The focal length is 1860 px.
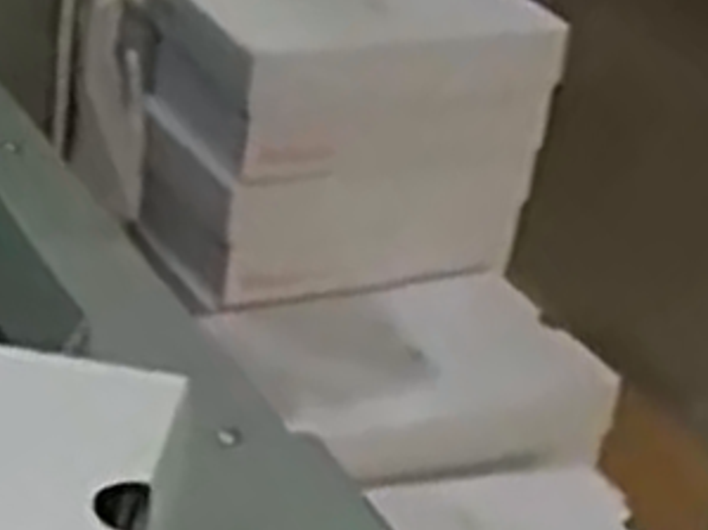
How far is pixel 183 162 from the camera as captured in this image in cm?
176.6

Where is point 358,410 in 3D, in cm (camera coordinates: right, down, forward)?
(0.4, 11.7, 150.2)

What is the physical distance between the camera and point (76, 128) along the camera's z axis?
1.282m

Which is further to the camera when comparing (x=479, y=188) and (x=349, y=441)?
(x=479, y=188)

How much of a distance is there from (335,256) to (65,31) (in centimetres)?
42.0

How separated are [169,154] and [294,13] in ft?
0.618

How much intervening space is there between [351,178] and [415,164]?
5.9cm

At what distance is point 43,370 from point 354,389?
2.936 ft

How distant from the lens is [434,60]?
157.1cm

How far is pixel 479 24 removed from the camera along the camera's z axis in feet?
5.288

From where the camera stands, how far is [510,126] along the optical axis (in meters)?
1.641

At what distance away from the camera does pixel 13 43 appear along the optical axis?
130.2 cm

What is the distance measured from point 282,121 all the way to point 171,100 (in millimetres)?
229

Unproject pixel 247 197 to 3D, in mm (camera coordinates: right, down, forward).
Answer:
(-89, -56, 1553)

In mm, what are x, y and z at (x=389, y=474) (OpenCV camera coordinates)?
(27, 164, 1466)

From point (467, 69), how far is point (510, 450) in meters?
0.323

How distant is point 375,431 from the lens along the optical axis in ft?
4.894

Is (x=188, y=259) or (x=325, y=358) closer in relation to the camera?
(x=325, y=358)

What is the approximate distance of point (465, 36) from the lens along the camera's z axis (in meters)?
1.605

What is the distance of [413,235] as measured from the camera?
64.65 inches
